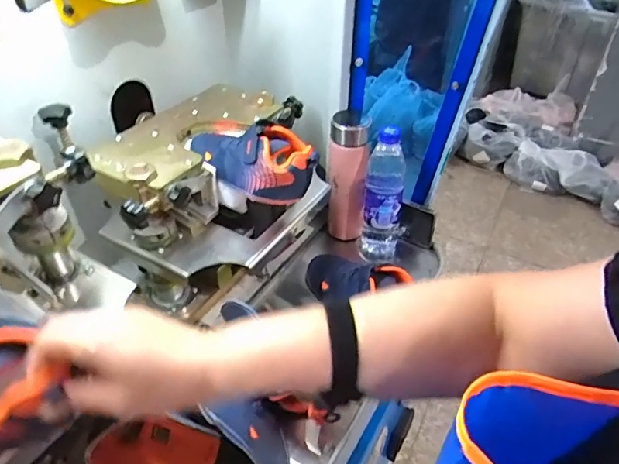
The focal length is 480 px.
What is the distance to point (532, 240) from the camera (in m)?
2.026

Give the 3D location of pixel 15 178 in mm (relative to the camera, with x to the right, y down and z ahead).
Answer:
(-255, -47, 429)

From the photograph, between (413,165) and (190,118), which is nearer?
(190,118)

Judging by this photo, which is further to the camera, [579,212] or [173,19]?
[579,212]

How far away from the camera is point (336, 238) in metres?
0.859

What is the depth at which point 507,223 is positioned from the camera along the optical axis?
2148 millimetres

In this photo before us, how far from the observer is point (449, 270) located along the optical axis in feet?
6.058

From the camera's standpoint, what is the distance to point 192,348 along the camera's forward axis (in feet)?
1.175

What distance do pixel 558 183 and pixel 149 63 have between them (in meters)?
2.089

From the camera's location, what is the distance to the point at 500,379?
0.747 feet

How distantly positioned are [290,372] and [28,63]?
0.494 m

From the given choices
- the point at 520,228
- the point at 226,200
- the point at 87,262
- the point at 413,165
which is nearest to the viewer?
the point at 87,262

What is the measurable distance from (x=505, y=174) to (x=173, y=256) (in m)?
2.213

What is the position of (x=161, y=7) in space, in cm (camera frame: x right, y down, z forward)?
(-22.1, -33.7, 72.1)

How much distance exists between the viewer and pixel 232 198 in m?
0.645

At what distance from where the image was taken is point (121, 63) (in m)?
0.692

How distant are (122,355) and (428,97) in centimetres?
269.7

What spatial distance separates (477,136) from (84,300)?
2.356m

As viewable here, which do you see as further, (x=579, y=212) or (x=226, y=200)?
(x=579, y=212)

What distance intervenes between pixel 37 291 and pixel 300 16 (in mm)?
648

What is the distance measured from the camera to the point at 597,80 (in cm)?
218.9

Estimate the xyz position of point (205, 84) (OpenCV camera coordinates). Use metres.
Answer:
(-0.183, -0.262, 0.854)

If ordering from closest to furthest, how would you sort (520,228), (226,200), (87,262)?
(87,262) < (226,200) < (520,228)
